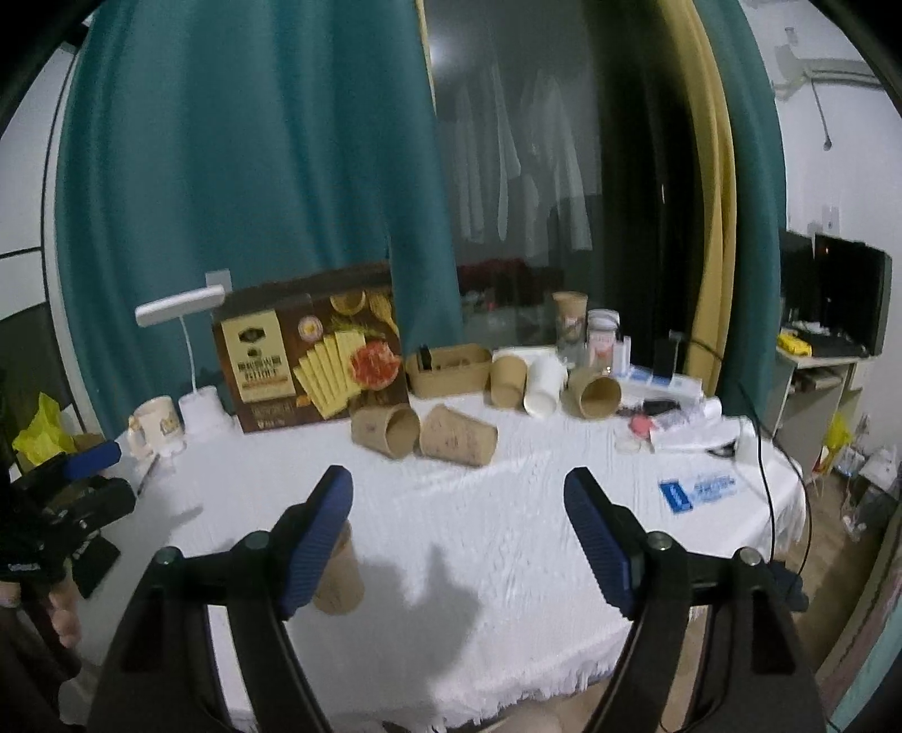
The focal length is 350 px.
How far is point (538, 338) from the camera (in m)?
1.260
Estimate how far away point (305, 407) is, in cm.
56.9
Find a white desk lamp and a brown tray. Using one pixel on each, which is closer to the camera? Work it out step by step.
White desk lamp: at (202, 408), depth ≈ 54.7 cm
Brown tray: at (458, 370), depth ≈ 62.3 cm
Comparison: 54.7 < 62.3
Closer to the camera: white desk lamp
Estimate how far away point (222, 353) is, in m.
0.503
